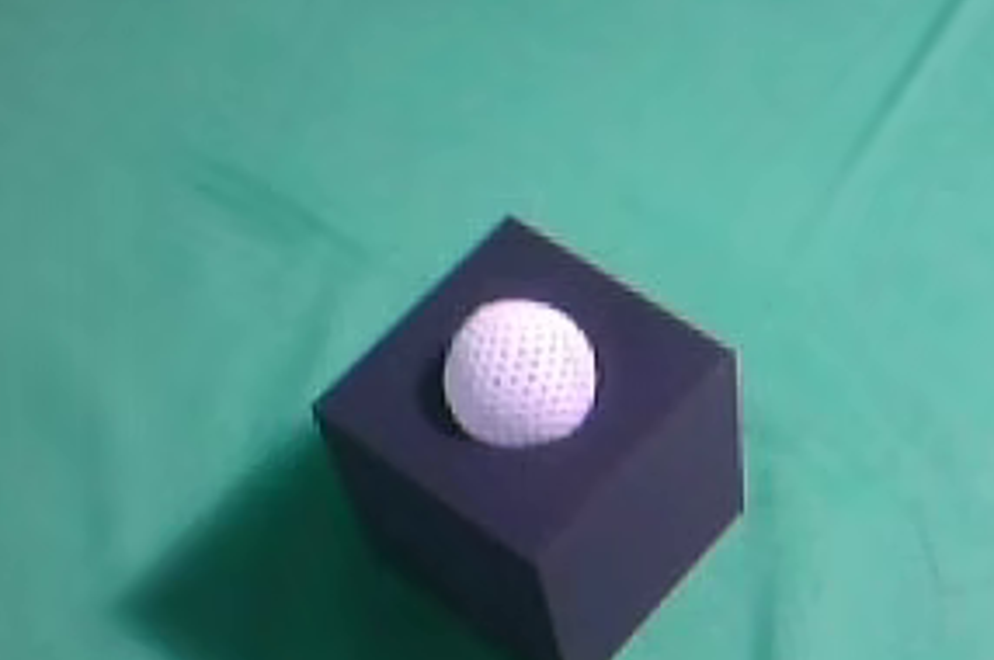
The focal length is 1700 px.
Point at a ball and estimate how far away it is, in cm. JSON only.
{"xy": [526, 373], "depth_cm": 43.8}
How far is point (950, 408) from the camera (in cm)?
53.4
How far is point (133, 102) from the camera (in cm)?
64.3
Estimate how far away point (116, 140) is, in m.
0.633
